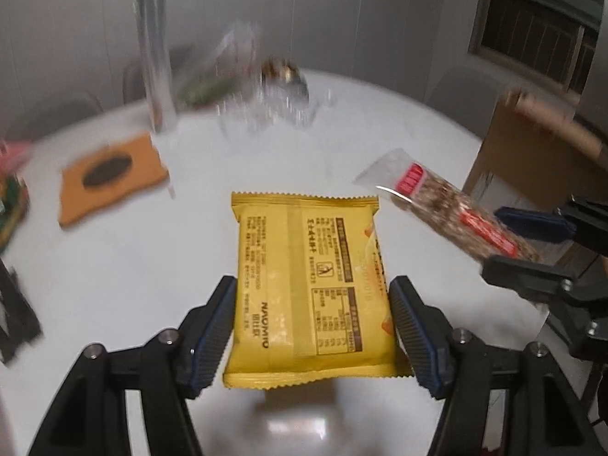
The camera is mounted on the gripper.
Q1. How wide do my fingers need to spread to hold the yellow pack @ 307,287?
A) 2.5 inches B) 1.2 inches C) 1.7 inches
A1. A

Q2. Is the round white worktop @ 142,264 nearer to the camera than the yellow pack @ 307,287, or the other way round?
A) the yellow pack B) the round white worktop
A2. A

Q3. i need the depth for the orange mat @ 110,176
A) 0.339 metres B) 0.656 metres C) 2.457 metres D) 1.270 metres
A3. A

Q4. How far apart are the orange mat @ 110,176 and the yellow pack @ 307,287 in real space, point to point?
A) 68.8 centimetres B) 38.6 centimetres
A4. B

